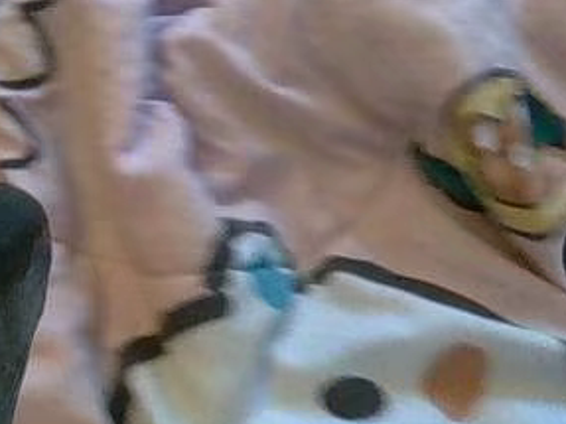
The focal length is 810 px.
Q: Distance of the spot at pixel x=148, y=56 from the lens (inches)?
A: 11.6in or so.
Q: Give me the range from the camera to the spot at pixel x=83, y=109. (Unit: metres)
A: Close to 0.283m.
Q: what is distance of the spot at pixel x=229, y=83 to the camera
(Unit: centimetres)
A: About 30.9cm.
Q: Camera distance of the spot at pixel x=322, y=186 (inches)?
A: It's 12.6in away.
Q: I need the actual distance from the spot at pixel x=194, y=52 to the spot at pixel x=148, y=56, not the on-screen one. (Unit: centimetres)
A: About 2.1cm.
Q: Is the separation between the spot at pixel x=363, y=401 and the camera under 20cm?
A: No.
